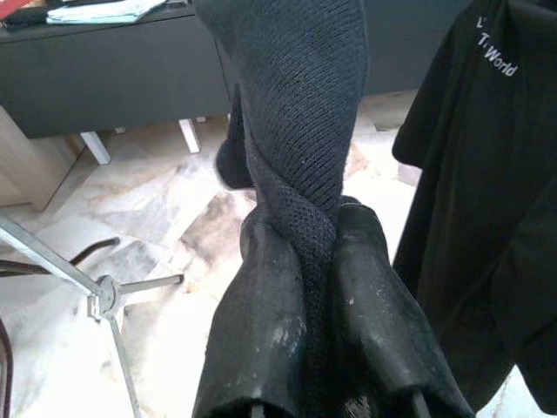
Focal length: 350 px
Which lies at a shorter distance from the camera: the spot at pixel <145, 251> or the spot at pixel <117, 293>? Answer in a sentence.

Of the spot at pixel <145, 251> and the spot at pixel <117, 293>, the shallower in depth is the spot at pixel <117, 293>.

what is distance of the spot at pixel <105, 198> to the camera
In centimetres, please. Answer in a sentence.

The distance between the camera and the spot at pixel <105, 198> comes out to 125.5 centimetres.

Of the two, the spot at pixel <251, 23> and the spot at pixel <102, 253>, which one is farther back? Answer in a sentence.

As for the spot at pixel <251, 23> and the spot at pixel <102, 253>, the farther away is the spot at pixel <102, 253>.

Would the spot at pixel <127, 273> be more than 200 centimetres from the camera in this shot?

No

What is the distance between the camera and the spot at pixel <48, 221>? In centimetres, please. Answer in a sentence.

The distance from the camera to the spot at pixel <48, 221> is 121.2 centimetres.

Judging from the image, how far is the spot at pixel <127, 273> from the spot at pixel <117, 293>? In centimetres, please. Answer in a sentence.

The vector from the spot at pixel <127, 273> to the spot at pixel <117, 293> has a length of 35.4 centimetres.

